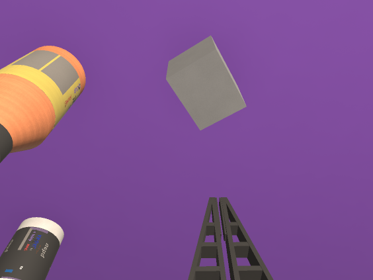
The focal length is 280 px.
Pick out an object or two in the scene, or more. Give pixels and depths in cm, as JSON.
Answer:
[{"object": "block", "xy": [204, 84], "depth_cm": 21.1}, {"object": "bottle", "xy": [26, 102], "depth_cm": 17.1}]

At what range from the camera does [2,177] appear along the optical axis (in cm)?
31.6

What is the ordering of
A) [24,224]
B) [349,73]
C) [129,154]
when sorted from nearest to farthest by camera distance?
[349,73], [129,154], [24,224]

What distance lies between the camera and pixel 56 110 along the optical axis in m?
0.197

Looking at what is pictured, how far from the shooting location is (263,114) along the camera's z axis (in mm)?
276

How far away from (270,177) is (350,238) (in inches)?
6.70

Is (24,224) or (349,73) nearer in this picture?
(349,73)

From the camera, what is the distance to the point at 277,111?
10.81 inches

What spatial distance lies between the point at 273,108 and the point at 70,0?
0.200 metres

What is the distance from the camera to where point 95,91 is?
0.262 m

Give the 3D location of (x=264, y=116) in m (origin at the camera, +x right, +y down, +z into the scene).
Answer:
(0.078, -0.024, 0.277)

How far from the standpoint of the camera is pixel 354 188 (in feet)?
1.084

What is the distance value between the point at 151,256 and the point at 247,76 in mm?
285

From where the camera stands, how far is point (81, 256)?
0.394 metres

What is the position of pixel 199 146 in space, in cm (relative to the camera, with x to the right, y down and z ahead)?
(1.4, 0.6, 29.5)

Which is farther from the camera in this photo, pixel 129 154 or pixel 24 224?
pixel 24 224

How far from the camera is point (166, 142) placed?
0.293 metres

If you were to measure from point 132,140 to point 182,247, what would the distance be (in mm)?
183
